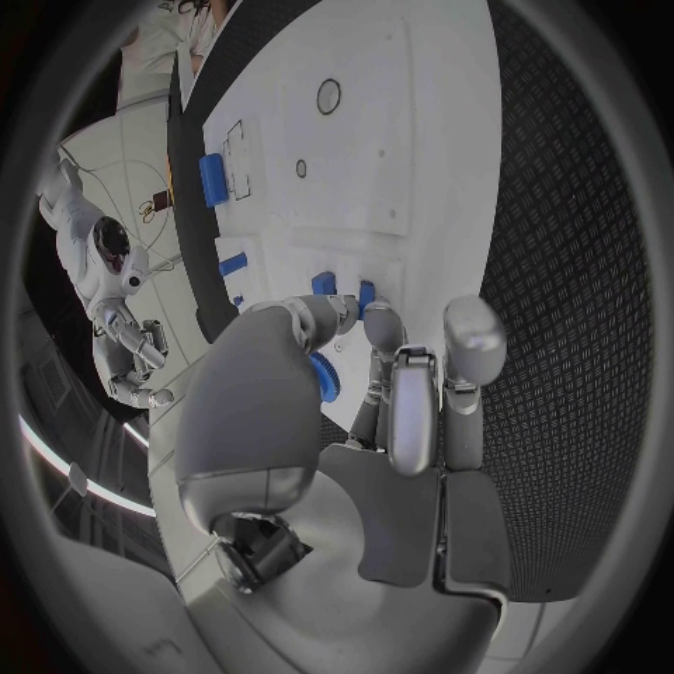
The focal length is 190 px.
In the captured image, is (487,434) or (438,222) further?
(487,434)

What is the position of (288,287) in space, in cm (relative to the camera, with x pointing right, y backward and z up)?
(-5.9, -21.3, 4.7)

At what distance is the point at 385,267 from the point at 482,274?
0.213 ft

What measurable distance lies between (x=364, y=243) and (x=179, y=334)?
6.705 feet

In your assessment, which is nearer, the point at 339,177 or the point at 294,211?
the point at 339,177

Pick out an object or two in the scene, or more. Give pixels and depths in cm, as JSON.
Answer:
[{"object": "small blue peg", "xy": [365, 294], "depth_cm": 13.4}]

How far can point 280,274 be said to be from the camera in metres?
0.214

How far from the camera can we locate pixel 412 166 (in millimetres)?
90

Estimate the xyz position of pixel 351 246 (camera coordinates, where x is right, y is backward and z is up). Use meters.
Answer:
(0.009, -0.140, 0.056)

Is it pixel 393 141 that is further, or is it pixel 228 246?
pixel 228 246

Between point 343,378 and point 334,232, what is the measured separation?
13.3cm

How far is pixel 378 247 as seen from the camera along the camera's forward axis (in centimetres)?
12.8

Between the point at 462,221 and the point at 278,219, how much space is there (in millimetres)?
168

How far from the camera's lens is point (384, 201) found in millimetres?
108

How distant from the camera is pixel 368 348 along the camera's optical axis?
177 millimetres

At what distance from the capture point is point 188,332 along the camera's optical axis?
5.053 ft

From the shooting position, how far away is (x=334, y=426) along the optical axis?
0.306m

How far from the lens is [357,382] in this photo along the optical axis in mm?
209
